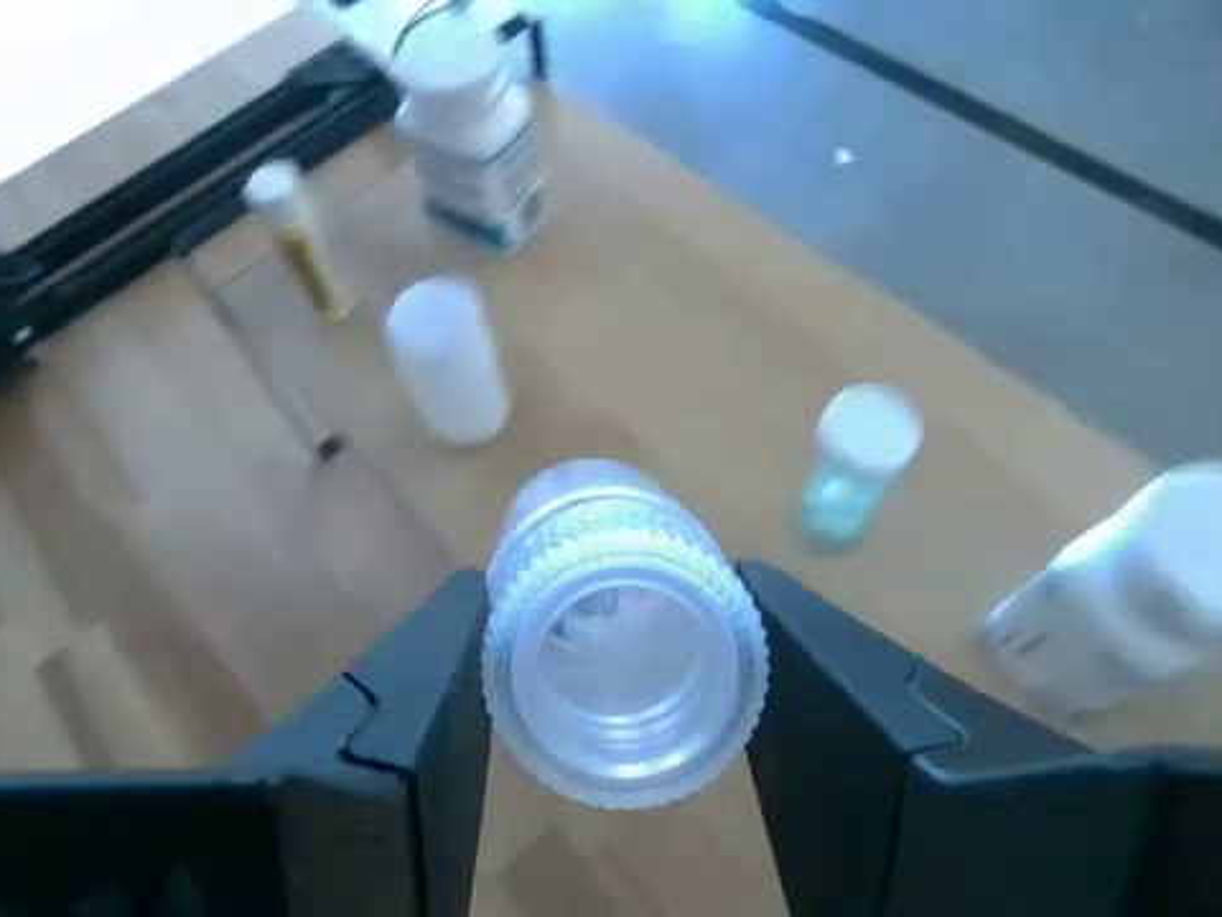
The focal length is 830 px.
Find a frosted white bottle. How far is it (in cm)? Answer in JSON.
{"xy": [1192, 582], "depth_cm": 17.8}
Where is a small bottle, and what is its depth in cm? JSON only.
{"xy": [276, 194], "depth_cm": 29.5}
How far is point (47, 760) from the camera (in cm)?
42.5
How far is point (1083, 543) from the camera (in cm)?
21.3
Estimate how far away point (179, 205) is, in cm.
60.0
